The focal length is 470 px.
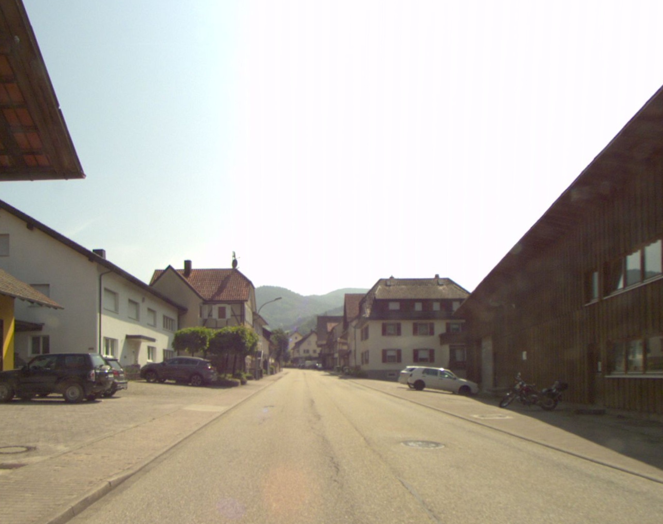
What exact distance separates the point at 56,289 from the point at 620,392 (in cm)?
2607

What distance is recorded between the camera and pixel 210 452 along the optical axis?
819 centimetres

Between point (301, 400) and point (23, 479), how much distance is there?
47.6 feet

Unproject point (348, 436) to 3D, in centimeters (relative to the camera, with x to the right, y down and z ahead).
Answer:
(35, 379, 976)

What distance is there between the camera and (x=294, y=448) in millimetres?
8507

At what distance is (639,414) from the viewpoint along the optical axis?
42.2 feet

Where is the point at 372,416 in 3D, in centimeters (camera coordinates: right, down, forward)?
(123, 475, 1397)

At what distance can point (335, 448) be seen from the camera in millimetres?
8519

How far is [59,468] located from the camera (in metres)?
6.34

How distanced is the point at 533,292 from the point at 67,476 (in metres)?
21.6

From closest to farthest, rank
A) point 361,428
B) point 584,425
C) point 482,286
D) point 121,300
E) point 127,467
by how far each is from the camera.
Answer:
point 127,467 < point 361,428 < point 584,425 < point 121,300 < point 482,286

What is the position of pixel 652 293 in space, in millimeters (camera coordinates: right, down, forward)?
(7952, 934, 12777)

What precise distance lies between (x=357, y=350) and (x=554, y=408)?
51.0 metres

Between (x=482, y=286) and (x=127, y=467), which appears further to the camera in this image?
(x=482, y=286)

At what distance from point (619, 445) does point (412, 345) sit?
43.9 metres

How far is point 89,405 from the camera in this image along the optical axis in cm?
1545

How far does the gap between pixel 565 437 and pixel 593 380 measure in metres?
6.81

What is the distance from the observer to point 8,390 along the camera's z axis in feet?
48.9

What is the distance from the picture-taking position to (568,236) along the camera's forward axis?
750 inches

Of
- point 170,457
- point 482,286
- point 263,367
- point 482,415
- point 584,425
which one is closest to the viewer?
point 170,457

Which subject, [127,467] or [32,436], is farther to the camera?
[32,436]

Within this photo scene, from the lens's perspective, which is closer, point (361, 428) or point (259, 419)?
point (361, 428)

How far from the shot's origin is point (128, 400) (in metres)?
18.2
